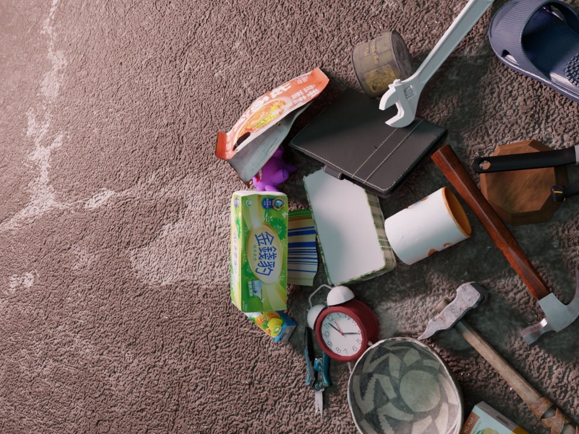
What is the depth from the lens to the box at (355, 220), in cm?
91.6
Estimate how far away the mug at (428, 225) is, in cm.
83.0
